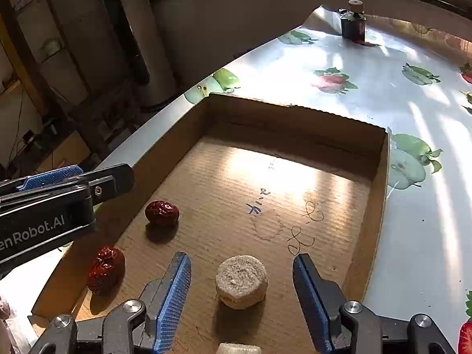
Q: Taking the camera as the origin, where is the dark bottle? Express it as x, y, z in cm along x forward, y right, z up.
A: (39.5, 24.1, 36.7)
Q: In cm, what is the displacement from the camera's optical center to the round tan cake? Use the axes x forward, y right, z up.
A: (13.9, 0.0, -5.1)
